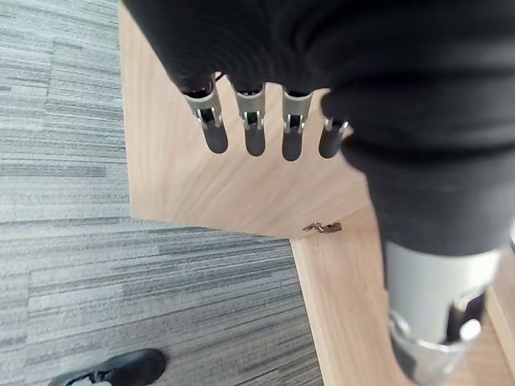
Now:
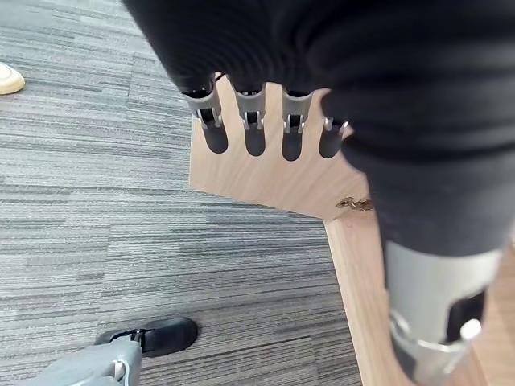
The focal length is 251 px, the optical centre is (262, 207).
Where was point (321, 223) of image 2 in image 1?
[287, 241]
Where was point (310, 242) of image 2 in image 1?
[276, 263]
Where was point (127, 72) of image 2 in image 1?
[45, 64]
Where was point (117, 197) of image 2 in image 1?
[38, 233]
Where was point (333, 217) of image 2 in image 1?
[300, 237]
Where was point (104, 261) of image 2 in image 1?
[25, 320]
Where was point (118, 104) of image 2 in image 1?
[34, 107]
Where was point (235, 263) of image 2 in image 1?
[193, 299]
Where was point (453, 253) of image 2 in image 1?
on the gripper
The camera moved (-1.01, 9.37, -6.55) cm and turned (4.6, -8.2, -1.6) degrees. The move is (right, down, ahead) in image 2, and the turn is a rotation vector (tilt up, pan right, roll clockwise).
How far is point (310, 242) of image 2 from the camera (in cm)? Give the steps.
Same point in image 1: (276, 263)
Lens distortion: small
Without the rotation = (276, 263) rotated by (-4.6, 8.2, 1.6) degrees = (311, 287)
Parallax in y = 287 − 242 = 45 px
Pixels from centre = 287 − 207 = 80 px
Depth = (focal length × move down − pixels from centre × move ahead) / parallax = (251 × 9.37 − 80 × (-6.55)) / 45 = (2351.87 − (-524)) / 45 = 2875.87 / 45 = 63.9 cm
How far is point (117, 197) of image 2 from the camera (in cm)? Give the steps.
Same point in image 1: (38, 233)
Lens distortion: small
Without the rotation = (38, 233) rotated by (-4.6, 8.2, 1.6) degrees = (93, 245)
Parallax in y = 245 − 197 = 48 px
Pixels from centre = 245 − 207 = 38 px
Depth = (focal length × move down − pixels from centre × move ahead) / parallax = (251 × 9.37 − 38 × (-6.55)) / 48 = (2351.87 − (-248.9)) / 48 = 2600.77 / 48 = 54.2 cm
